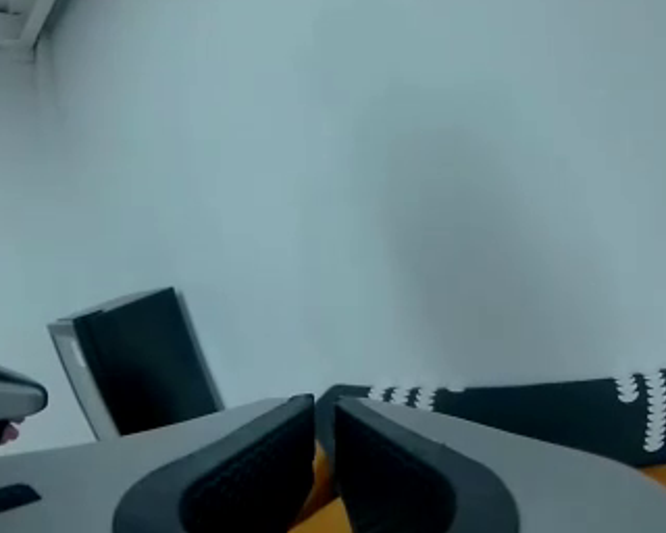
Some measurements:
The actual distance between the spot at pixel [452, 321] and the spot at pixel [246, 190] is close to 63 centimeters.
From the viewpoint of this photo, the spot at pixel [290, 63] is 67 centimeters away.
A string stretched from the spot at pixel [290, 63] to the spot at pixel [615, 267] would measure 85 centimeters.
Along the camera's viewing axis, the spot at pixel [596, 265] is 52 centimeters out.
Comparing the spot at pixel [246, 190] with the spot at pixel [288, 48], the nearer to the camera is the spot at pixel [288, 48].
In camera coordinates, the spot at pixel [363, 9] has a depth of 56 centimeters.
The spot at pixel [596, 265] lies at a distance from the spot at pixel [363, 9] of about 73 centimeters.
